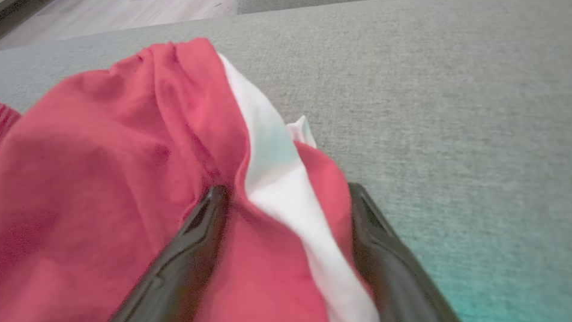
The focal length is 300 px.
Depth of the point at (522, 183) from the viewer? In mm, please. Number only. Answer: 96
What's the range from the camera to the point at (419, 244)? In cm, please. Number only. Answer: 8.9
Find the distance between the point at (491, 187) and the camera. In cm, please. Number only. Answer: 9.7
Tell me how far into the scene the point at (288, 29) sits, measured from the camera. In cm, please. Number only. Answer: 21.1
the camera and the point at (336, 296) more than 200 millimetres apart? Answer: no
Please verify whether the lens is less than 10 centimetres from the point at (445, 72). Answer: no
